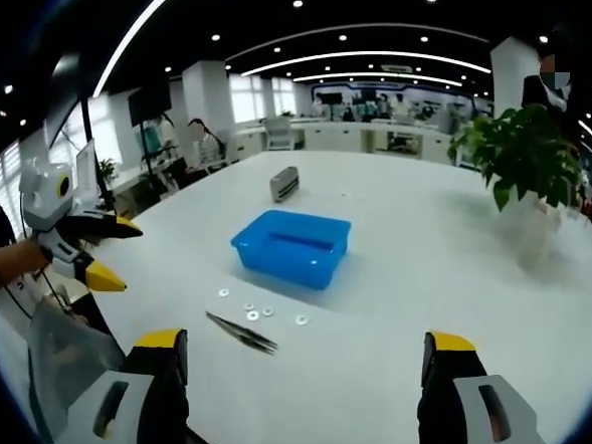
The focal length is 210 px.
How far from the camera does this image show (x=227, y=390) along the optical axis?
6.68 inches

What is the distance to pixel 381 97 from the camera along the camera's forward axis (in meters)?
4.527

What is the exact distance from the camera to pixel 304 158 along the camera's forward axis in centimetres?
99.1

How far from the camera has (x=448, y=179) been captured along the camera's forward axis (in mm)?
644

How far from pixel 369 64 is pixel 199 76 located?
4.232m

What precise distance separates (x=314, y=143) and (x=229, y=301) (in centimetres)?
275.6

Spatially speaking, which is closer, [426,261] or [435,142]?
[426,261]

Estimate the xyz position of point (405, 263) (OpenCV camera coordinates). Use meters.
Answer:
(0.181, 0.068, 0.315)

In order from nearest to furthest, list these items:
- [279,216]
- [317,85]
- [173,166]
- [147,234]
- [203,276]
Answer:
[203,276], [279,216], [147,234], [173,166], [317,85]

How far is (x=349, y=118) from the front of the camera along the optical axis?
499.3 cm

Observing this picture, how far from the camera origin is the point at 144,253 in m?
0.422

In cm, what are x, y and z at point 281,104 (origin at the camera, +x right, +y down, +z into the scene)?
(-44.5, -349.5, 565.2)

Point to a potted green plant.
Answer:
[524,154]

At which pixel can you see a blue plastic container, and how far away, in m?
(289, 246), 0.388 m

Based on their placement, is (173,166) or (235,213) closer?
(235,213)

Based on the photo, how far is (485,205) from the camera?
1.492ft

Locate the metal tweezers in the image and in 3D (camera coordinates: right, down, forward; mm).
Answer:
(241,334), at (-71, 142, 238)

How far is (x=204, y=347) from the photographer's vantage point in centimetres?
22.0

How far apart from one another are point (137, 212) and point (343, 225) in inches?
110.03

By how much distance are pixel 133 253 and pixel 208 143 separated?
200.6cm
